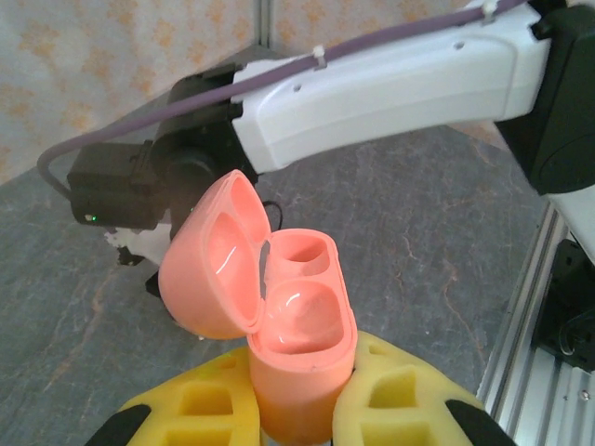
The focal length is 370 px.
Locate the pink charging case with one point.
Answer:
[299,321]

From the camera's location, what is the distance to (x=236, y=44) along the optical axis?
0.853m

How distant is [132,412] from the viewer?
6.1cm

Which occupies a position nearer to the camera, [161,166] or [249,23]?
[161,166]

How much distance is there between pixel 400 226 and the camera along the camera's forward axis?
21.92 inches

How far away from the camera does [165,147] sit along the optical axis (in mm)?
232

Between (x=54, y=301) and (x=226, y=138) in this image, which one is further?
(x=54, y=301)

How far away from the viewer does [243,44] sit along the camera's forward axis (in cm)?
87.0

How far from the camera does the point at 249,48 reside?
863mm

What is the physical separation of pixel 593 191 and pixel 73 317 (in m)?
0.537

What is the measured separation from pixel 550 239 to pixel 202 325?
2.140 feet

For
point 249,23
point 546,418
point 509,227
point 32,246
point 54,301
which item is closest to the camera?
point 546,418

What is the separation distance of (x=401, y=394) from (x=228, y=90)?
0.679 feet

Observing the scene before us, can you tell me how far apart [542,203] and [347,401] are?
0.690 m

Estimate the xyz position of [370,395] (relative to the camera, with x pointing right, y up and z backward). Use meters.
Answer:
(0.014, -0.030, -0.064)

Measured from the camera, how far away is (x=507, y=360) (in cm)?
43.9

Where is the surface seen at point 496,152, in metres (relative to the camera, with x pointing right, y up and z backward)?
(0.384, 0.134, -0.684)

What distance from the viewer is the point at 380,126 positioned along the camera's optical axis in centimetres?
23.2
